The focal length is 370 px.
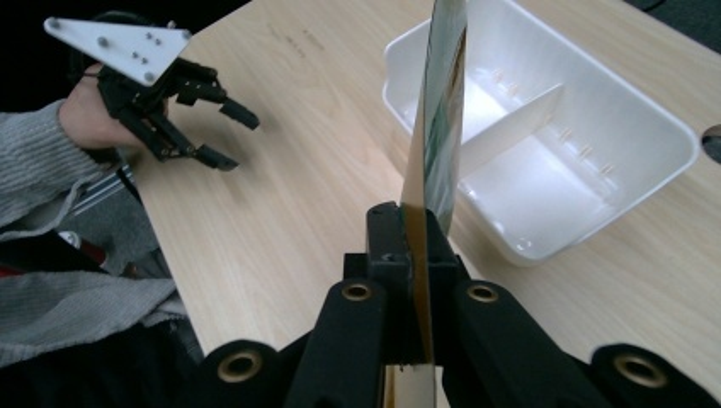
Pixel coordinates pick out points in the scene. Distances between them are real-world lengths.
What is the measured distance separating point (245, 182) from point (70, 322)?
0.830 feet

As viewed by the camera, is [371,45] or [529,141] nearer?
[529,141]

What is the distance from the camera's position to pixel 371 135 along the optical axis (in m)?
0.414

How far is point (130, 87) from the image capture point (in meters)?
0.321

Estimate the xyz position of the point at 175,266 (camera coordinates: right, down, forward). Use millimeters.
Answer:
(-195, 66, 389)

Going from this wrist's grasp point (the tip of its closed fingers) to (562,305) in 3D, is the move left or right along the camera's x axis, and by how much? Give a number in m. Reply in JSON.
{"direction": "right", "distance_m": 0.162}

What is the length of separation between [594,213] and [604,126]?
0.078 metres

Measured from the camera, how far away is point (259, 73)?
0.485 m

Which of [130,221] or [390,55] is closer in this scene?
[390,55]

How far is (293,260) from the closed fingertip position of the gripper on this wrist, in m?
0.272

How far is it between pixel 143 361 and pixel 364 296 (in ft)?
1.455

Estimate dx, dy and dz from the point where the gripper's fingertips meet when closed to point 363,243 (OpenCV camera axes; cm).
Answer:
(-0.6, 3.3, 25.1)

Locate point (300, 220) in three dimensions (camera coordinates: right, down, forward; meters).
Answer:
(-0.063, 0.017, 0.387)

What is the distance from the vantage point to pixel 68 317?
0.424 meters

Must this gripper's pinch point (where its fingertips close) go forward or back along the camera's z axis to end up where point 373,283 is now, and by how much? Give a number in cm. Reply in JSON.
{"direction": "back", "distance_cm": 3.9}

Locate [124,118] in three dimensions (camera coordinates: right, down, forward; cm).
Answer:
(-21.0, -7.7, 32.9)

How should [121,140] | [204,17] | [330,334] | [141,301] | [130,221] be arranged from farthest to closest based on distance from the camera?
[130,221], [204,17], [141,301], [121,140], [330,334]

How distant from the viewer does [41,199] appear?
1.381 ft

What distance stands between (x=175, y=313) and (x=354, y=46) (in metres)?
0.394

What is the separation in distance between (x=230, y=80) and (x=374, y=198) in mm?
268

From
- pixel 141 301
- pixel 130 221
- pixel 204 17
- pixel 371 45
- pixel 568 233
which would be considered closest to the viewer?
pixel 568 233

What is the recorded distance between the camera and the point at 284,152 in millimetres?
426

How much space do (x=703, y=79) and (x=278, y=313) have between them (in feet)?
1.590

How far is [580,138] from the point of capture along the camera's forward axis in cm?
34.4

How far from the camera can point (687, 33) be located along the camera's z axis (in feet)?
3.838

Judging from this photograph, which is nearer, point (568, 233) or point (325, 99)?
point (568, 233)

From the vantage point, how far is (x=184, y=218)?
0.413 metres
